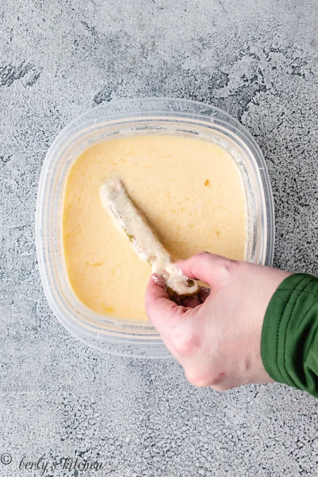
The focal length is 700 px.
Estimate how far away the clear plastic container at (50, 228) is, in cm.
45.8
